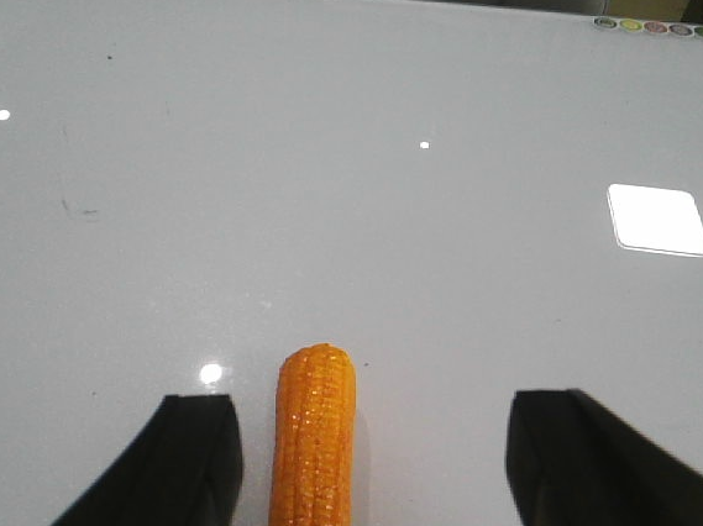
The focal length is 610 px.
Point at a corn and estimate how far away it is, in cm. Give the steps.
Pixel: (315, 400)
Opposite edges: (273, 463), (351, 466)
Size in the image = √((351 - 273)² + (466 - 463)²) = 78 px
True size ≈ 3.9 cm
Depth = focal length · true size / size in the image = 610 · 3.9 / 78 = 30.5 cm
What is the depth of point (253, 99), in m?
0.560
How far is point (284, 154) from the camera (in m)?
0.511
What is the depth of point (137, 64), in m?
0.588
